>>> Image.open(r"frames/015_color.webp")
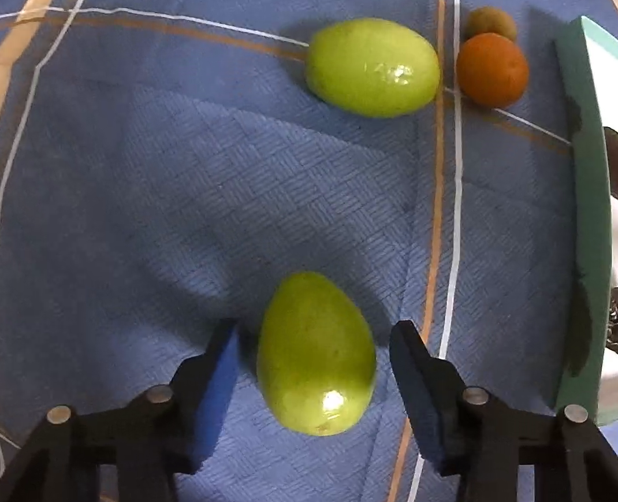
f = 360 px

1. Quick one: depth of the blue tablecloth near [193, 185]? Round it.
12 cm.
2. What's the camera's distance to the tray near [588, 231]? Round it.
13 cm.
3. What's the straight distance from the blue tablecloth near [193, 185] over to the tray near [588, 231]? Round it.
18 cm.
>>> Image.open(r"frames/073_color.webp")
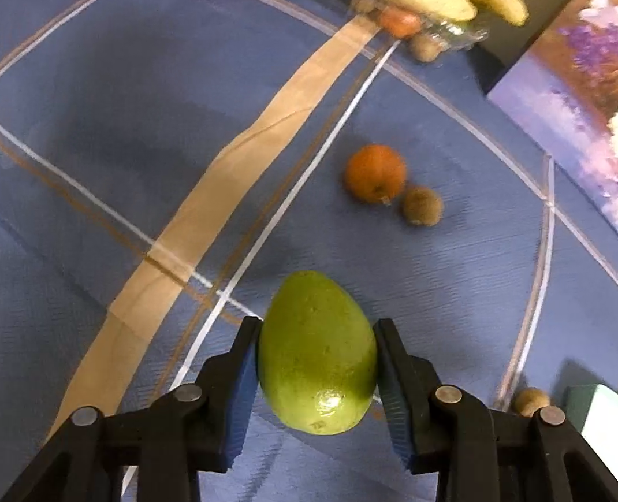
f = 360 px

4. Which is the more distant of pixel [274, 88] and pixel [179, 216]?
Pixel [274, 88].
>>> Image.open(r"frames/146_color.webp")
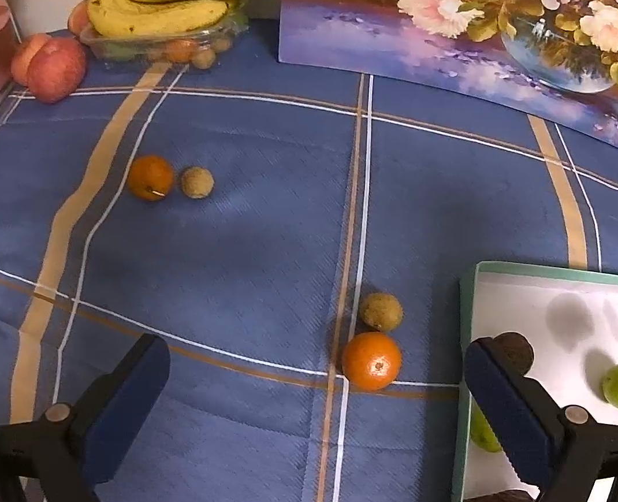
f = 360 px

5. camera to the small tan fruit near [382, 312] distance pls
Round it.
21 cm.
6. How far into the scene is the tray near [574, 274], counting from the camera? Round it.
22 cm.
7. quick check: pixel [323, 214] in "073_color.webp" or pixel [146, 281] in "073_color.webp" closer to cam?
Pixel [146, 281] in "073_color.webp".
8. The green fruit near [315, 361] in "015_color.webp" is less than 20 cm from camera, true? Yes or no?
Yes.
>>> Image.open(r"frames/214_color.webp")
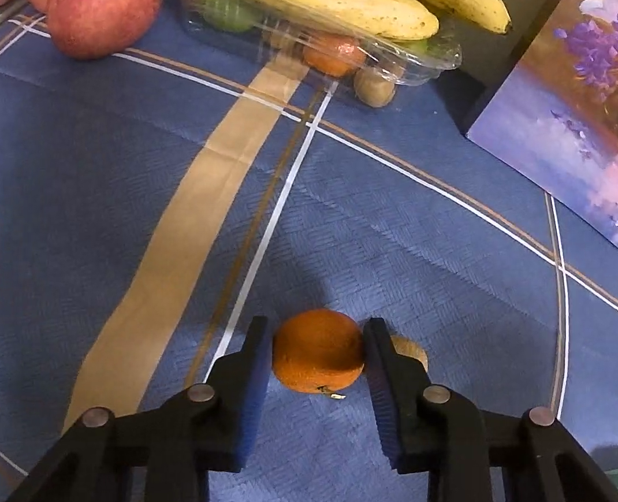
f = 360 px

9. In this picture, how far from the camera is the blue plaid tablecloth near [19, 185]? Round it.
13 cm.
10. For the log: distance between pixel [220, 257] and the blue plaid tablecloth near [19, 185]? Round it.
11 cm.
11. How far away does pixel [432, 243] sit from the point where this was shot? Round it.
18 cm.
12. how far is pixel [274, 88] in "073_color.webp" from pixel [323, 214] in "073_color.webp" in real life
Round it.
9 cm.
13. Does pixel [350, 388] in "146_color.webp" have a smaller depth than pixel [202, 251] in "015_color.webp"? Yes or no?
No.
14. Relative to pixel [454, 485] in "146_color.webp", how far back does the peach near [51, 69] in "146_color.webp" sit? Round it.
9 cm.
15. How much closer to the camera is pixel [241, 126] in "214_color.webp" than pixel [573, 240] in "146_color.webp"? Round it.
8 cm.
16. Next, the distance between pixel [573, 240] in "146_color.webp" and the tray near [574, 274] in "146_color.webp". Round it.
5 cm.
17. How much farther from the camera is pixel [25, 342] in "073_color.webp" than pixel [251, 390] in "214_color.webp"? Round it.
5 cm.
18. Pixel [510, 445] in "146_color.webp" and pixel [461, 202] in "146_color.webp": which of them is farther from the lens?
Pixel [461, 202] in "146_color.webp".
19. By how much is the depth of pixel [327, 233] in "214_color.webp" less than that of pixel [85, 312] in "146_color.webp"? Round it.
5 cm.
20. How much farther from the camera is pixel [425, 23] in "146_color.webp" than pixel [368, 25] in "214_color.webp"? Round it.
11 cm.
